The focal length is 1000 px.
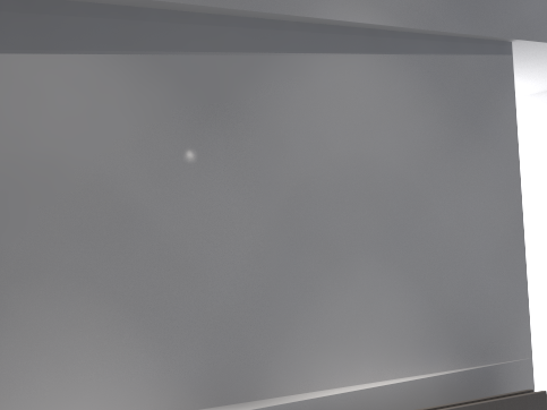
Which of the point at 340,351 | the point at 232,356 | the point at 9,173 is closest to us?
the point at 9,173

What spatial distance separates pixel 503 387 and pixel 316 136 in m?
1.07

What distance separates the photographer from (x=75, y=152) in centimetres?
264

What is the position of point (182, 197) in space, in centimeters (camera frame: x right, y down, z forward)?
(-25, -2, 278)

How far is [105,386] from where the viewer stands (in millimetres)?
2630

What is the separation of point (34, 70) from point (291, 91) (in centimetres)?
76

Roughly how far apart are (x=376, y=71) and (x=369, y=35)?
11 cm

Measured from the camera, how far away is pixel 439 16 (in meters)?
3.25

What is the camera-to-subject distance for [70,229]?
2.62 meters

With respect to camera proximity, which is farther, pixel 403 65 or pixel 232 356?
pixel 403 65

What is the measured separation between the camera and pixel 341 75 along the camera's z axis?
10.1 ft

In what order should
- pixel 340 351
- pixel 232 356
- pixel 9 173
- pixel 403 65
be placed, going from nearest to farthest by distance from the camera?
pixel 9 173, pixel 232 356, pixel 340 351, pixel 403 65

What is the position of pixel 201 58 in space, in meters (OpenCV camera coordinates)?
(-0.20, -0.41, 2.85)

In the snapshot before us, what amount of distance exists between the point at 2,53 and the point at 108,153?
356 mm

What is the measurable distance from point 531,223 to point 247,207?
2.24 m

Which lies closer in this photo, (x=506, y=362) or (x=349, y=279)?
(x=349, y=279)

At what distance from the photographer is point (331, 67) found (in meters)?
3.07

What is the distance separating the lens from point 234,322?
9.30 ft

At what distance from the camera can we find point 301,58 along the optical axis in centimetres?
302

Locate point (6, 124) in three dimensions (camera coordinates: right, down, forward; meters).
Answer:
(-0.66, -0.20, 2.56)

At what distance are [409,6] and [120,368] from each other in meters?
1.45

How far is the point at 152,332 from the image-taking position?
107 inches

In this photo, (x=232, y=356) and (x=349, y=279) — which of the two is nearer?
(x=232, y=356)
